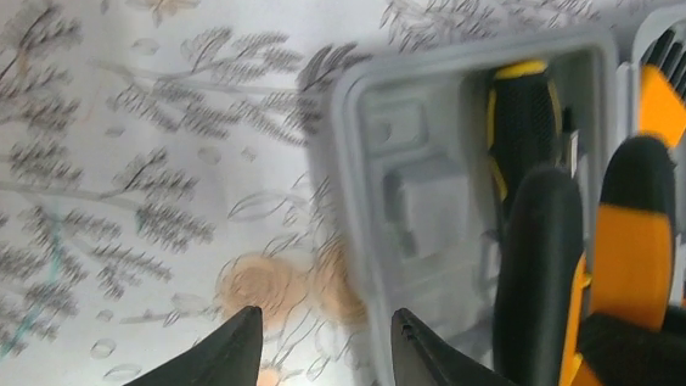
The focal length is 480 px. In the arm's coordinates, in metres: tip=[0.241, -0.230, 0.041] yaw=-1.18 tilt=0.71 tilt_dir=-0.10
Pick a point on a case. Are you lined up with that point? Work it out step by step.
Case: pixel (408, 112)
Spot straight below the gripper: (292, 286)
Gap right in the picture ~ 0.046 m
Gap up in the picture ~ 0.063 m
Picture right, in the arm's axes = (cos(yaw), sin(yaw)) = (cos(-1.18), sin(-1.18)) = (0.381, -0.925)
Picture up, in the arm's axes = (-sin(yaw), cos(yaw)) = (0.925, 0.381)
Move = gap right * picture right + gap up * picture up = 0.046 * (0.381, -0.925) + 0.063 * (0.925, 0.381) = (0.076, -0.019) m
Target = tip + move = (0.241, -0.230) + (0.076, -0.019) = (0.317, -0.249) m
Length of the move = sqrt(0.076**2 + (-0.019)**2) = 0.078 m
Lined up (within 0.02 m)? 0.078 >= 0.02, so no
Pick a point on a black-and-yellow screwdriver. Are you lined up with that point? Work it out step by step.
Black-and-yellow screwdriver: pixel (523, 106)
Spot straight below the gripper: (292, 286)
Gap right in the picture ~ 0.078 m
Gap up in the picture ~ 0.065 m
Picture right, in the arm's axes = (cos(yaw), sin(yaw)) = (cos(-1.18), sin(-1.18)) = (0.381, -0.925)
Picture up, in the arm's axes = (-sin(yaw), cos(yaw)) = (0.925, 0.381)
Move = gap right * picture right + gap up * picture up = 0.078 * (0.381, -0.925) + 0.065 * (0.925, 0.381) = (0.090, -0.047) m
Target = tip + move = (0.241, -0.230) + (0.090, -0.047) = (0.331, -0.277) m
Length of the move = sqrt(0.090**2 + (-0.047)**2) = 0.102 m
Lined up (within 0.02 m)? 0.102 >= 0.02, so no
